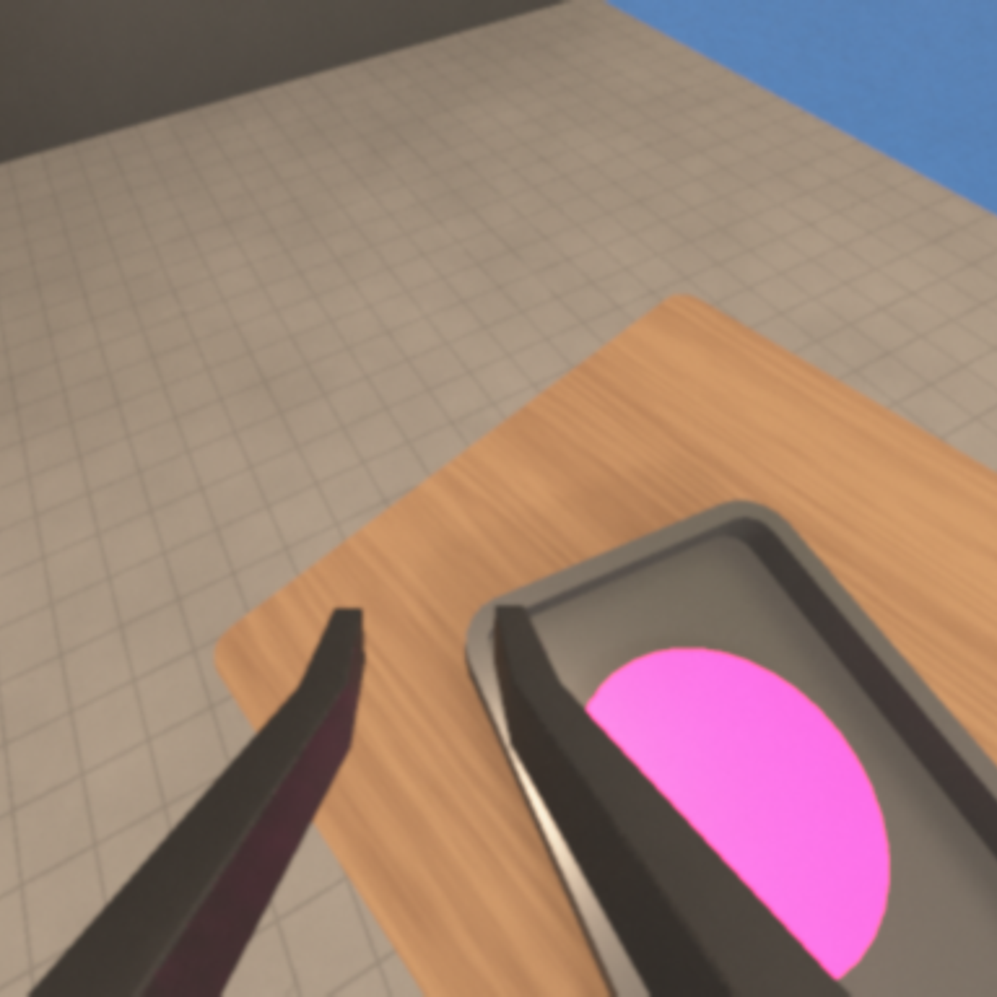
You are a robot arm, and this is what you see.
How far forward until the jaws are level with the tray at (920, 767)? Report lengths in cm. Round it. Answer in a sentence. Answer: Projected onto the approach axis, the distance from the fingertips to the tray comes to 3 centimeters.
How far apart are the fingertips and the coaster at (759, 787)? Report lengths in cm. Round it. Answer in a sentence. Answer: The Euclidean distance from the gripper fingertips to the coaster is 12 centimeters.
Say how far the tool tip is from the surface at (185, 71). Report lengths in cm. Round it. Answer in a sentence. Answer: Distance from the claw tips to the surface at (185, 71) is estimated at 44 centimeters.
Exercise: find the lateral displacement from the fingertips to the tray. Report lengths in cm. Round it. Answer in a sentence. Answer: The TCP must translate sideways to align with the tray, by 15 centimeters right.
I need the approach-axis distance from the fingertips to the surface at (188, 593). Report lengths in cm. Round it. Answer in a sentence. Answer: The approach-axis offset between the TCP and the surface at (188, 593) is 8 centimeters.
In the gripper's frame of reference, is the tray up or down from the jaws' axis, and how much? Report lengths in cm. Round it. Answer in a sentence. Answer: In the wrist camera image, the vertical offset of the tray from the gripper's pointing line is 7 centimeters down.
